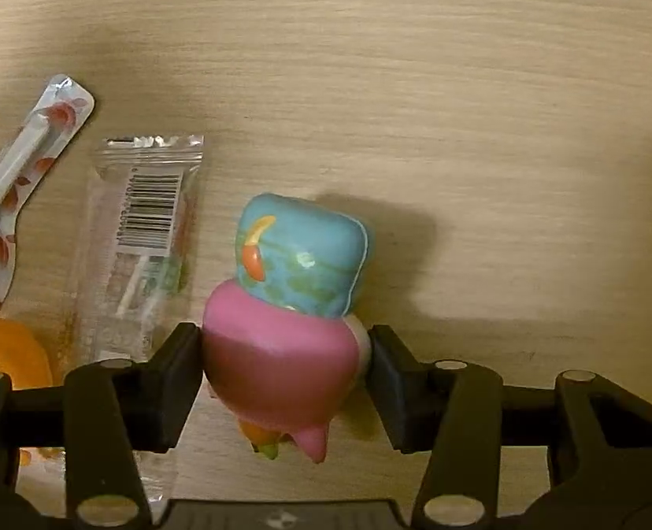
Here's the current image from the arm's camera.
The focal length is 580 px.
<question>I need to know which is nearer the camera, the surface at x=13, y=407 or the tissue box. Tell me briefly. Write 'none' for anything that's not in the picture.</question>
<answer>none</answer>
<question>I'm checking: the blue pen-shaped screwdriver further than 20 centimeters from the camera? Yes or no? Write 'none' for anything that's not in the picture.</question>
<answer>none</answer>
